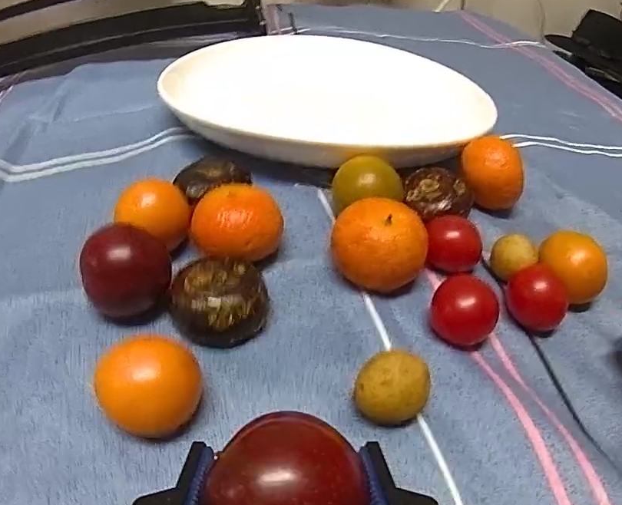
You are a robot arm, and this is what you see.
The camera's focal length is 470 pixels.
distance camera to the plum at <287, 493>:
8.9cm
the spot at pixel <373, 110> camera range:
37.2cm
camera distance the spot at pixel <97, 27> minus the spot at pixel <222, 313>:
26.1cm
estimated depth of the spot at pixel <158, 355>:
14.9cm
